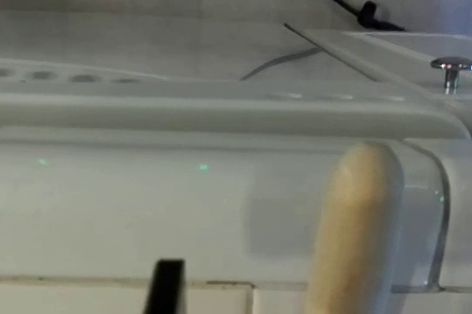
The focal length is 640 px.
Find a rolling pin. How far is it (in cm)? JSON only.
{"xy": [357, 228], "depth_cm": 17.5}
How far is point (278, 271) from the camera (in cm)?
21.4
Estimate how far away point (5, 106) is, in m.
0.265
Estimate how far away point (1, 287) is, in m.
0.214
